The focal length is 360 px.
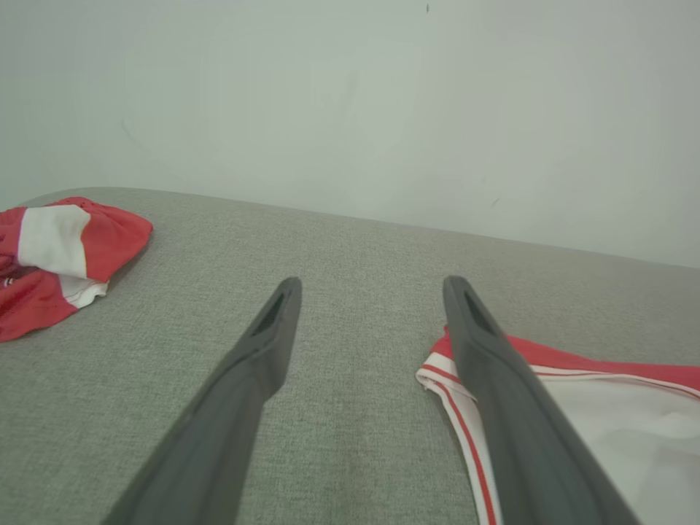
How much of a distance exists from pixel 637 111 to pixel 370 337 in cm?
57.4

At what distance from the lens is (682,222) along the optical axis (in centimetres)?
59.5

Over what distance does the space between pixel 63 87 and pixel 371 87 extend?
1.420 feet

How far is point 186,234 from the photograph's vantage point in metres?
0.33

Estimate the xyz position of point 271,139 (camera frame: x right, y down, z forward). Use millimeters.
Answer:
(-116, -184, 540)

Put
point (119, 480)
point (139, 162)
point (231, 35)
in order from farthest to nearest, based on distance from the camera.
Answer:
point (139, 162)
point (231, 35)
point (119, 480)

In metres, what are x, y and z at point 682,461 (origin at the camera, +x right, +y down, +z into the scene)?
(0.205, 0.122, 0.192)

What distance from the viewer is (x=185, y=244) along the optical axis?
31.6cm

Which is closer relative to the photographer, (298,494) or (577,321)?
(298,494)

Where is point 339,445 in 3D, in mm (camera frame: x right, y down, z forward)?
(-5, 95, 179)

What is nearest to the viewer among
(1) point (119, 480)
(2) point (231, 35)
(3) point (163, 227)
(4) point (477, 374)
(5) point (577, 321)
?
(4) point (477, 374)

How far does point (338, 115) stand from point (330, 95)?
2.9 cm

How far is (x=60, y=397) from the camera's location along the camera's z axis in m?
0.18

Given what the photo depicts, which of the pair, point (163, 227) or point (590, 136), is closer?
point (163, 227)

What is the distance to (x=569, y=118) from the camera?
51.7 centimetres

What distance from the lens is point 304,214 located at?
1.386ft

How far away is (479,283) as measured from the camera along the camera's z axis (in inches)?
12.74

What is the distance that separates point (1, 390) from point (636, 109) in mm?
762

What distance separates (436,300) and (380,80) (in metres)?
0.36

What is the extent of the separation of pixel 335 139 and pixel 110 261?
36.9 centimetres

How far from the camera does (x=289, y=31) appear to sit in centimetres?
47.2

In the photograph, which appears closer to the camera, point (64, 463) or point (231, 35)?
point (64, 463)

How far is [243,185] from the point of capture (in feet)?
1.89
